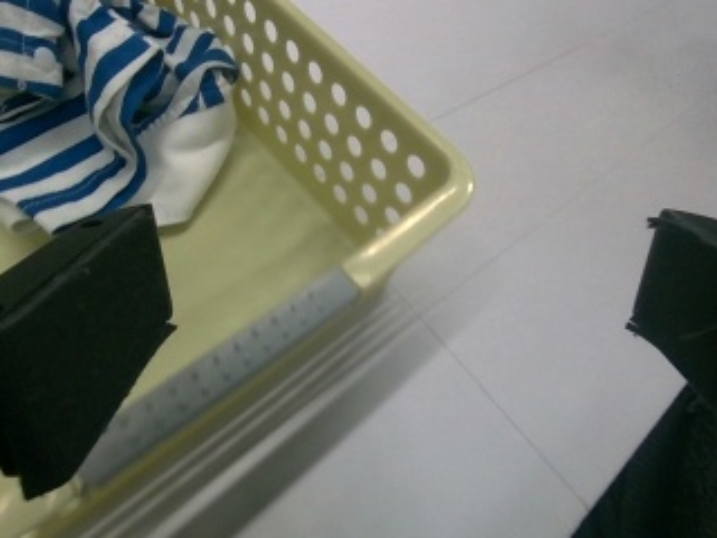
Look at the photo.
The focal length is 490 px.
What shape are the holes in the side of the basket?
Round or slightly oval
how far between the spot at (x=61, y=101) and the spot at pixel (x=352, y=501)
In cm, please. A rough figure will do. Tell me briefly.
roughly 22 centimeters
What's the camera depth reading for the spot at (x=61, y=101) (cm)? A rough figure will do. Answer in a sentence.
The spot at (x=61, y=101) sits about 22 centimeters away.
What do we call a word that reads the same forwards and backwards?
A word that reads the same forwards and backwards is called a palindrome.
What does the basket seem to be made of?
The basket seems to be made of plastic.
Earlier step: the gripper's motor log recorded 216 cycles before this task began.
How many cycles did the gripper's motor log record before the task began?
The motor log recorded 216 cycles.
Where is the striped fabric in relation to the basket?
The striped fabric is lying inside the basket.
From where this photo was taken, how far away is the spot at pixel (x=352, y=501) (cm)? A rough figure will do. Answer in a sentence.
The depth is 19 centimeters.
